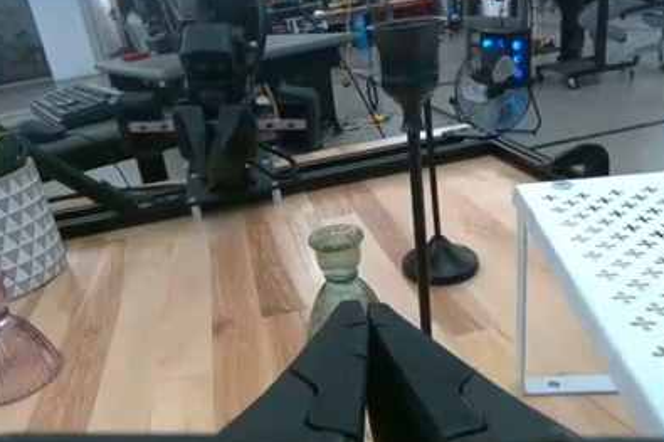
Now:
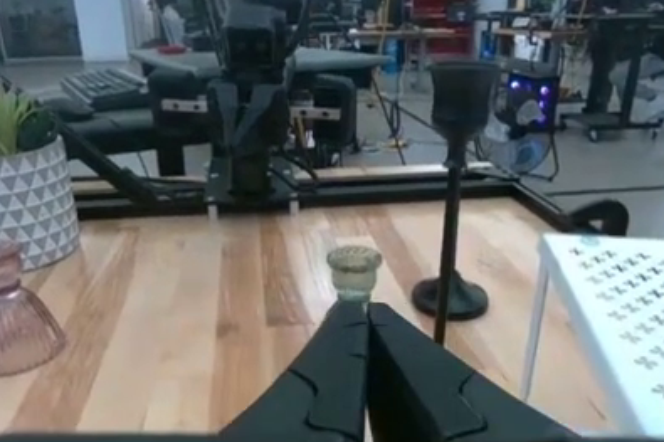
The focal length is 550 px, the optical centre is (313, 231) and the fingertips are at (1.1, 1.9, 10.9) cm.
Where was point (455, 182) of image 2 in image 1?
[416, 146]
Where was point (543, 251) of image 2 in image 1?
[518, 202]
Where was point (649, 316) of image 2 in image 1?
[625, 251]
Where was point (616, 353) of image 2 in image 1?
[593, 293]
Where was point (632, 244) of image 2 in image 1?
[605, 182]
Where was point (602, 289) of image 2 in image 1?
[577, 232]
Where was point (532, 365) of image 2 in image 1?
[522, 316]
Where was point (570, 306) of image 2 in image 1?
[547, 253]
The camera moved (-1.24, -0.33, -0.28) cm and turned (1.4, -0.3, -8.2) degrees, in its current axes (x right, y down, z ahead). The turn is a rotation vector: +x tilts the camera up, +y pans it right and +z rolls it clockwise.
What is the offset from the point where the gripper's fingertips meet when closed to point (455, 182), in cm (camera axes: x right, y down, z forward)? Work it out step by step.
Match in image 1: (416, 146)
Lens distortion: small
With the camera's turn undone = (416, 146) rotated by (-1.4, 0.3, 8.2) degrees = (429, 175)
Disparity in x = 429 - 455 = -26 px
Pixels from centre = 429 - 313 = 116 px
Depth = (focal length × move right - pixels from centre × move ahead) / disparity = (550 × (-1.24) - 116 × (-0.28)) / (-26) = (-682 - (-32.48)) / (-26) = -649.52 / (-26) = 25.0 cm
Right of the camera = (x - centre x) × depth / focal length = (455 - 313) × 25.0 / 550 = 6.5 cm
Down from the camera = (y - centre y) × depth / focal length = (182 - 231) × 25.0 / 550 = -2.2 cm
Offset = (right, down, depth) - fingertips = (6.5, -2.2, 25.0) - (1.1, 1.9, 10.9) = (5.4, -4.1, 14.1) cm
Is that point where the fingertips would close? no
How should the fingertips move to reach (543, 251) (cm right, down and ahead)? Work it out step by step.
Match in image 1: (518, 202)
Lens distortion: small
With the camera's turn undone = (518, 202) rotated by (-1.4, 0.3, 8.2) degrees = (522, 245)
Disparity in x = 522 - 543 = -21 px
Pixels from centre = 522 - 313 = 209 px
Depth = (focal length × move right - pixels from centre × move ahead) / disparity = (550 × (-1.24) - 209 × (-0.28)) / (-21) = (-682 - (-58.52)) / (-21) = -623.48 / (-21) = 29.7 cm
Right of the camera = (x - centre x) × depth / focal length = (543 - 313) × 29.7 / 550 = 12.4 cm
Down from the camera = (y - centre y) × depth / focal length = (251 - 231) × 29.7 / 550 = 1.1 cm
Offset = (right, down, depth) - fingertips = (12.4, 1.1, 29.7) - (1.1, 1.9, 10.9) = (11.3, -0.8, 18.8) cm
Is that point where the fingertips would close? no
